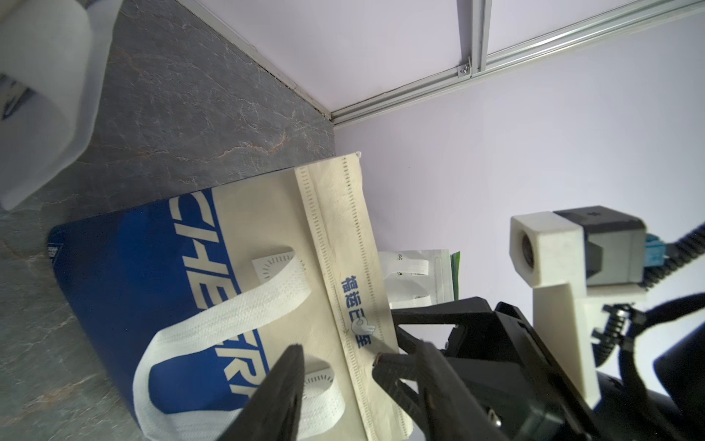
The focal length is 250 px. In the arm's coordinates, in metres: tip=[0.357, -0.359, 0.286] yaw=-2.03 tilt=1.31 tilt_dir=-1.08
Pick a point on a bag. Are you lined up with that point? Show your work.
Bag: pixel (162, 268)
Going straight down, the gripper lands at: (184, 353)
Gap right in the picture ~ -0.014 m
Gap up in the picture ~ 0.041 m
Picture right, in the arm's axes = (cos(yaw), sin(yaw)) = (cos(-2.03), sin(-2.03)) = (-0.443, -0.896)
Picture up, in the arm's axes = (-sin(yaw), cos(yaw)) = (0.896, -0.443)
Move = gap right * picture right + gap up * picture up = -0.014 * (-0.443, -0.896) + 0.041 * (0.896, -0.443) = (0.043, -0.006) m
Goal = tip + move = (0.357, -0.359) + (0.043, -0.006) = (0.400, -0.365) m
Distance to move = sqrt(0.043**2 + (-0.006)**2) = 0.043 m
Lined up (within 0.02 m)? 0.043 >= 0.02, so no
